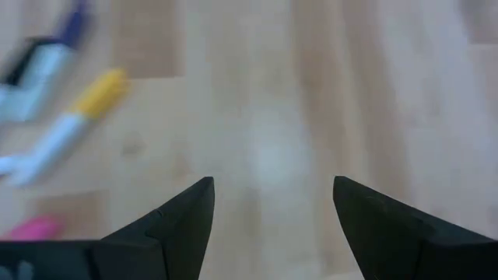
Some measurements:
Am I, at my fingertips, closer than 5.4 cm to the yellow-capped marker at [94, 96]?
no

